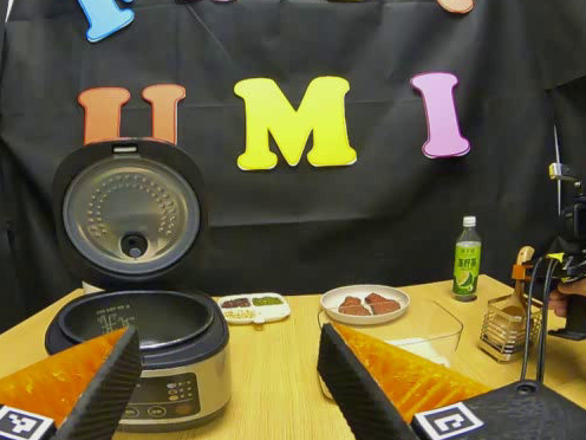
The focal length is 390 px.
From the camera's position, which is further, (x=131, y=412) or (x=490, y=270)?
(x=490, y=270)

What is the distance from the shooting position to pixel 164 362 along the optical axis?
1.056 ft

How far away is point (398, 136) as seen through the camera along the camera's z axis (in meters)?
1.000

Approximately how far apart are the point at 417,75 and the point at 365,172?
0.365 m

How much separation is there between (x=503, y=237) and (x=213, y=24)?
1.092 m

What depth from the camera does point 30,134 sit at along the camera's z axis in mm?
840

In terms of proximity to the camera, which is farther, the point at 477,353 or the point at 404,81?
the point at 404,81

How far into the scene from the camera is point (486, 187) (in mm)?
991

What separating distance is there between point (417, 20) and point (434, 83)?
0.234 metres

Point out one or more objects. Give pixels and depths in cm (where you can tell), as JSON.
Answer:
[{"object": "rice cooker", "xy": [151, 344]}, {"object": "chopstick holder", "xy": [501, 328], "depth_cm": 47.9}]

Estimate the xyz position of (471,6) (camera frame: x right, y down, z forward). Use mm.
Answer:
(616, -738, 935)

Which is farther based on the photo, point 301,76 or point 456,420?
point 301,76

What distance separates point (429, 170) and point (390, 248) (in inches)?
10.52

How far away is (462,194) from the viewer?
3.297ft

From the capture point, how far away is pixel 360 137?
3.301 feet

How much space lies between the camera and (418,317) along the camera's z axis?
689 millimetres

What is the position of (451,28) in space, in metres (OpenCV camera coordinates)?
(0.525, -0.643, 0.964)

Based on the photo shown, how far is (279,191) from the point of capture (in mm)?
987
